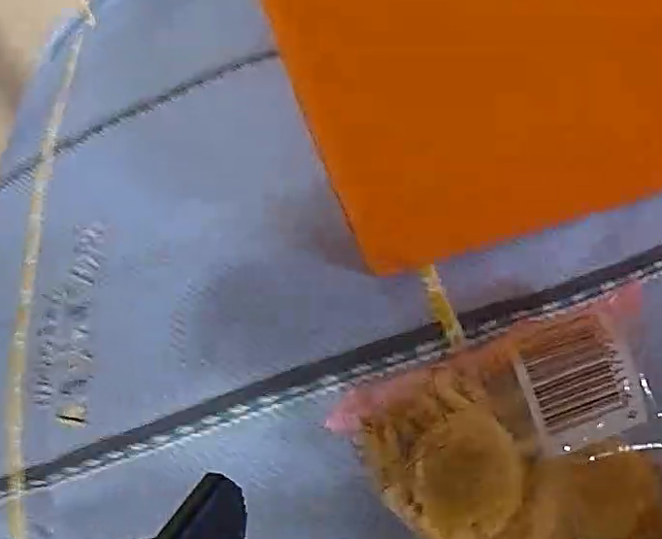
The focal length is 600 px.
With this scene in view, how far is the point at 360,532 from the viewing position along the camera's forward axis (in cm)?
14.2

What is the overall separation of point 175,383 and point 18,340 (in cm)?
8.5

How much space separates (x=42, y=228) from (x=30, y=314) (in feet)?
0.147

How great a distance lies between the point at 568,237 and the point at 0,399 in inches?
8.34

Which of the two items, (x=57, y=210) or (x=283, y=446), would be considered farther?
(x=57, y=210)

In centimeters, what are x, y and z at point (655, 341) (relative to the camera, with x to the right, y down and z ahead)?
(8.7, 1.9, 14.3)

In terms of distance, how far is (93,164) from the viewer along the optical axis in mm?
259

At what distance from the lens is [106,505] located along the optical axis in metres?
0.166

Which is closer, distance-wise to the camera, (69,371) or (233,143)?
(69,371)

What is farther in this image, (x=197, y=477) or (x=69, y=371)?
(x=69, y=371)

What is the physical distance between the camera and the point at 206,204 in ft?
0.721

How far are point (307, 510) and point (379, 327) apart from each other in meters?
0.055

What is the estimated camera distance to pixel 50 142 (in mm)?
286

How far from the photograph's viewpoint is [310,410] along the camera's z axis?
0.163m

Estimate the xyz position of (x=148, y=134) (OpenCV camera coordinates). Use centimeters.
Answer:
(-8.5, -6.0, 25.8)

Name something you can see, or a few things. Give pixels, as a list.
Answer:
- cookie bag (545, 509)

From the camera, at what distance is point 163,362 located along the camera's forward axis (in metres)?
0.187

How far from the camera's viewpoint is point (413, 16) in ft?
0.304
